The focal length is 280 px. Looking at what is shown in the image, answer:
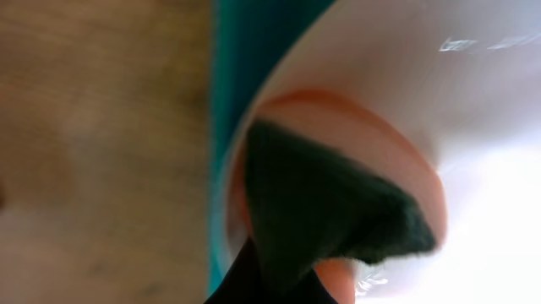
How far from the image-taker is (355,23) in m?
0.07

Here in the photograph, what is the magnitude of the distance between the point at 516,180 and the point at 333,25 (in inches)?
2.64

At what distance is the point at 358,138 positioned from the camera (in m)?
0.08

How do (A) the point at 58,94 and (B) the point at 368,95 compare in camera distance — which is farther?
(A) the point at 58,94

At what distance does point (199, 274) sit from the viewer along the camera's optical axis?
144 mm

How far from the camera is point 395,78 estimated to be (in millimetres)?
75

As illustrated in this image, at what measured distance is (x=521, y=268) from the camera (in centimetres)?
8.8

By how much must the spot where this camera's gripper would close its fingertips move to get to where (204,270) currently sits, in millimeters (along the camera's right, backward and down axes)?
(-33, -46, 27)

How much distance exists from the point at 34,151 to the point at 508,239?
0.19 metres

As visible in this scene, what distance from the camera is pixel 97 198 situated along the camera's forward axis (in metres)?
0.13

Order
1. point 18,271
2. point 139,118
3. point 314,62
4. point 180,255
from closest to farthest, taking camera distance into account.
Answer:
point 314,62 < point 139,118 < point 180,255 < point 18,271

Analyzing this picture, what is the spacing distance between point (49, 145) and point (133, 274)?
8.6cm

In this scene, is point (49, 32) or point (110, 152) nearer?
point (49, 32)

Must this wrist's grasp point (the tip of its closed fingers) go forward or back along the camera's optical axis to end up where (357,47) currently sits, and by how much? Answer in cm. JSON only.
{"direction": "back", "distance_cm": 2.3}

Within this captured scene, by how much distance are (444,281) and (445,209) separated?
3.1 centimetres

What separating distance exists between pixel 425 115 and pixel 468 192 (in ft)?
0.09

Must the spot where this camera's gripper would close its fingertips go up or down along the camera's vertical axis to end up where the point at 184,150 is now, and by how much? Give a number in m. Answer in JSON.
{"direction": "up", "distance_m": 0.035}

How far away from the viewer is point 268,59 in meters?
0.08

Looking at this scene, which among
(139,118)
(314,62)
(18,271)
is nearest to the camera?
(314,62)

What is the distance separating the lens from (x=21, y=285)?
0.21 m

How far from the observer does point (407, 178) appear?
0.08 m

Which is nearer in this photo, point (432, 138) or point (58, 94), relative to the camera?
point (432, 138)

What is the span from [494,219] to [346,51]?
69 millimetres

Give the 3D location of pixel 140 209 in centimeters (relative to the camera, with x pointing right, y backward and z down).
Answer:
(-6.2, -12.9, 2.7)

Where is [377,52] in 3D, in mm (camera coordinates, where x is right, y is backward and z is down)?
(28, -72, -26)

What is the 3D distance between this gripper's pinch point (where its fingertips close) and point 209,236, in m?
0.04

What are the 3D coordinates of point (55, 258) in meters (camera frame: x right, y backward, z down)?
(-0.140, -0.175, 0.068)
